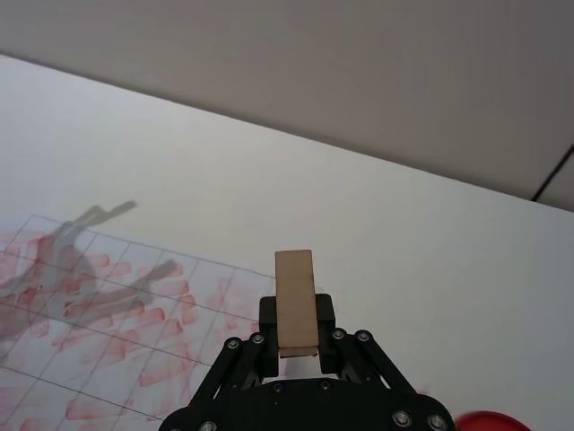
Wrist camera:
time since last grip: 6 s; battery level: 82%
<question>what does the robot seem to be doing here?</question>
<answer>holding a block, maybe for stamping or wiping</answer>
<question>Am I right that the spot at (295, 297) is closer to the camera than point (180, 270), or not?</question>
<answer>yes</answer>
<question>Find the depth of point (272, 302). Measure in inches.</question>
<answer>6.5</answer>
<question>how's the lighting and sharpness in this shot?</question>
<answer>dim and a bit soft</answer>
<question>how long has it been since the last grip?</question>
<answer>6 seconds</answer>
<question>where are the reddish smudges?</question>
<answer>they're on the white gridded area at the lower left.</answer>
